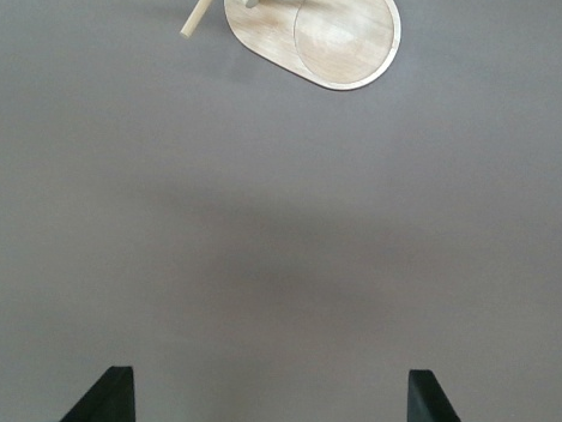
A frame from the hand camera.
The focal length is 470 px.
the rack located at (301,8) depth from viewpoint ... 21.5 inches
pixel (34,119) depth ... 24.1 inches
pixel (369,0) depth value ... 21.1 inches
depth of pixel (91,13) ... 22.7 inches
